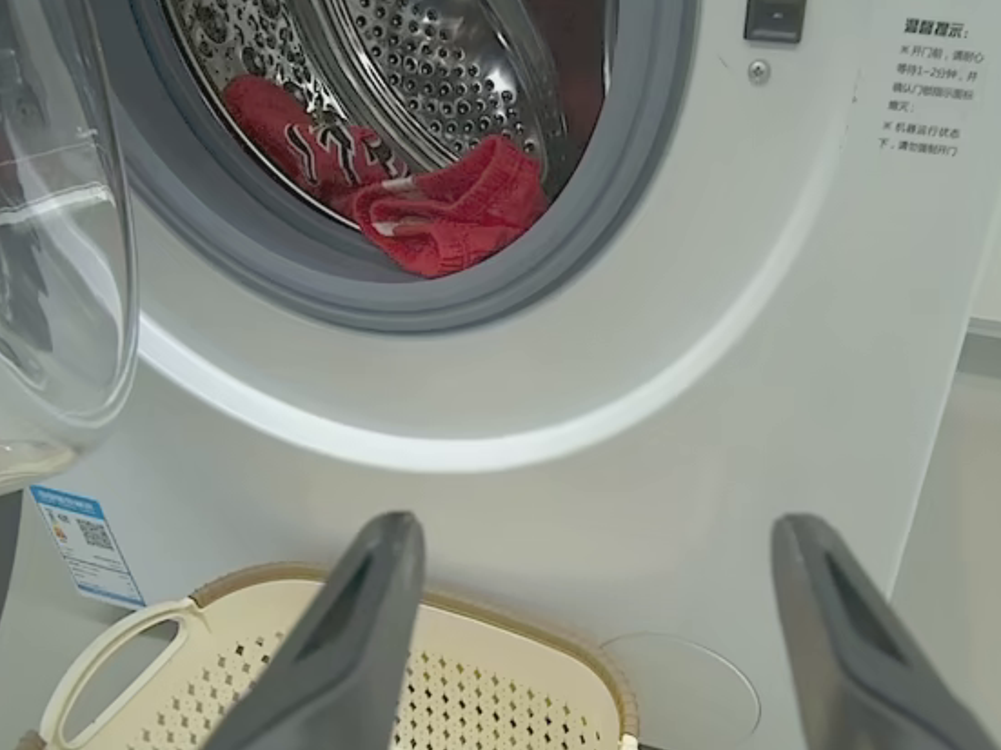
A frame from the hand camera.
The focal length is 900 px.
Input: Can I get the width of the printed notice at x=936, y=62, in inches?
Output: It's about 1.2 inches across.
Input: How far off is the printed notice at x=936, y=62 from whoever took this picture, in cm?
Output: The printed notice at x=936, y=62 sits about 30.0 centimeters away.
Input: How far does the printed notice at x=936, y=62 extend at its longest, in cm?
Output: around 4.4 centimeters
